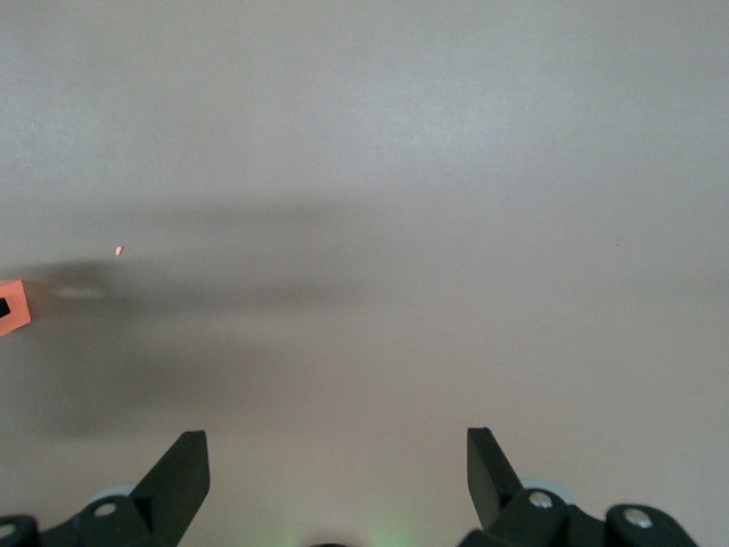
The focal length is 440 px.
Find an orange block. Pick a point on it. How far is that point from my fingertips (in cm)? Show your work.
Where the fingertips would meet: pixel (338, 435), depth: about 16.4 cm
Orange block: pixel (14, 304), depth: about 56.3 cm
Ahead = object depth - fingertip depth = 56.3 - 16.4 = 39.9 cm
Right of the fingertips: about -44.5 cm
Down from the fingertips: about -2.2 cm
Total distance = sqrt(ahead^2 + right^2 + down^2) = sqrt(39.9^2 + (-44.5)^2 + (-2.2)^2) = 59.8 cm
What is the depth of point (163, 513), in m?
0.118
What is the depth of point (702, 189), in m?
0.561
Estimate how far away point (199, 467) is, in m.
0.147
